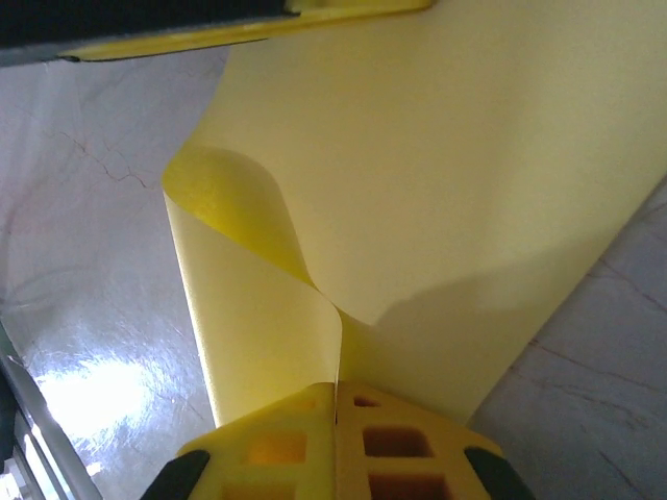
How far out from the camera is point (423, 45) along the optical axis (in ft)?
0.249

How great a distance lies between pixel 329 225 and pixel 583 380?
0.056 metres

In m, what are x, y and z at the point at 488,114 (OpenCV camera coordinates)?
(0.027, -0.024, 0.070)

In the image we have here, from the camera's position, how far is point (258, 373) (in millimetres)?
111

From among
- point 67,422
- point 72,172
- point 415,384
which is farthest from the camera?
point 67,422

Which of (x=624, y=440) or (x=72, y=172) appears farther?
(x=72, y=172)

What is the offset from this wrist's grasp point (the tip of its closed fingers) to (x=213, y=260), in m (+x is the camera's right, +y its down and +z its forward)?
(-0.035, -0.032, 0.027)

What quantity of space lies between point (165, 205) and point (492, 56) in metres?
0.107

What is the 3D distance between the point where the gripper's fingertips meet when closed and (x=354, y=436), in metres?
0.026

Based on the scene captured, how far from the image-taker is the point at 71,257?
190 millimetres

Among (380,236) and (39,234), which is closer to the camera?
(380,236)

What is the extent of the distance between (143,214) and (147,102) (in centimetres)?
3.8

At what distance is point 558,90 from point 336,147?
4.4 centimetres

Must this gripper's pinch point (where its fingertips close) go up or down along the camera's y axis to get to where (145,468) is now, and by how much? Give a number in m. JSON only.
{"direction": "down", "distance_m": 0.051}

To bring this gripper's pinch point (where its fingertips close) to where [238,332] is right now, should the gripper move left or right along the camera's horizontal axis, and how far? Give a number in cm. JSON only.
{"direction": "left", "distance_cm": 2.7}

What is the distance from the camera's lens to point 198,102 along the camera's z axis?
12.0cm

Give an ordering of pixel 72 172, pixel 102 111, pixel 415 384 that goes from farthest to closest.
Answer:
pixel 72 172 → pixel 102 111 → pixel 415 384

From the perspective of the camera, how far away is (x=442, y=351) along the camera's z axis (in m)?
0.079

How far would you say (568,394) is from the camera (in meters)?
0.066

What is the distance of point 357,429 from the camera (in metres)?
0.070

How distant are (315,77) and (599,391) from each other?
0.267ft

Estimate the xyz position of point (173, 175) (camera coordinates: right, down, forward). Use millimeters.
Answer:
(-49, -24, 129)

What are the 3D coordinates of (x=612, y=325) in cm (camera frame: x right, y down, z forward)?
(4.3, 1.1, 6.1)

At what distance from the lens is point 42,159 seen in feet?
0.660

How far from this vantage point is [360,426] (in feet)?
0.231

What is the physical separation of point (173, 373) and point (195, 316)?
29mm
